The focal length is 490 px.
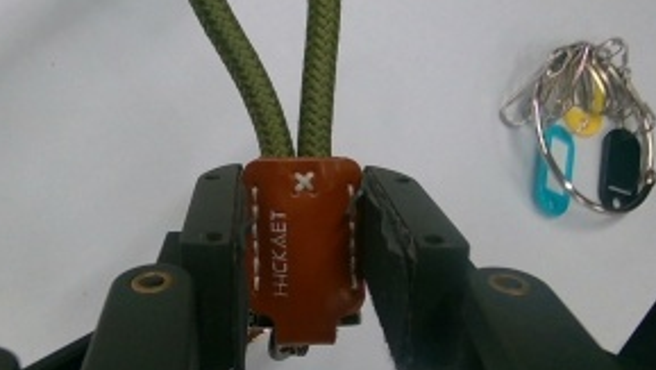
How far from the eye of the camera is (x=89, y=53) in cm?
20.7

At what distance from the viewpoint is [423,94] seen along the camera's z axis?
25.4 cm

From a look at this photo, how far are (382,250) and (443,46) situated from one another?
0.198 meters

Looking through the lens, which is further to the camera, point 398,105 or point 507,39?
point 507,39

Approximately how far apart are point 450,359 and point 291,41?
0.187 meters

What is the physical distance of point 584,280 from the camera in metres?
0.257

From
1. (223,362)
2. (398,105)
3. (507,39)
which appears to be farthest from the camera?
(507,39)

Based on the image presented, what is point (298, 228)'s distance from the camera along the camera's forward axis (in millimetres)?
100

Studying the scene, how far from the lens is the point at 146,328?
0.206 ft

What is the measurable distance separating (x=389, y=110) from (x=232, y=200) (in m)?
0.167

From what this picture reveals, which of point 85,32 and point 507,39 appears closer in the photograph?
point 85,32

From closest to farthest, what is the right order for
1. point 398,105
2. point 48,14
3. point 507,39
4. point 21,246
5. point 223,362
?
1. point 223,362
2. point 21,246
3. point 48,14
4. point 398,105
5. point 507,39

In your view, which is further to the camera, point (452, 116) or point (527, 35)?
point (527, 35)

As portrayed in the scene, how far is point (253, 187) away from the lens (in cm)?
10.0

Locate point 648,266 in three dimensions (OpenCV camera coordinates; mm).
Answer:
(165, 43, 271)

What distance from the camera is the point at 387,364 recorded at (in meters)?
0.215

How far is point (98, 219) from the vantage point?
0.630ft

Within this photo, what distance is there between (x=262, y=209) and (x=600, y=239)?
22.7 centimetres

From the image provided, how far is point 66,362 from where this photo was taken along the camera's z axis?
67mm

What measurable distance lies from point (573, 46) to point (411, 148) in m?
0.103

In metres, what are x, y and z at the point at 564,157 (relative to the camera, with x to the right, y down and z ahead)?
(0.119, -0.013, 0.267)

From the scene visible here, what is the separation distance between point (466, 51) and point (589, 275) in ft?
0.425

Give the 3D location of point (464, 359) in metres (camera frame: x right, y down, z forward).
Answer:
(0.021, 0.028, 0.078)
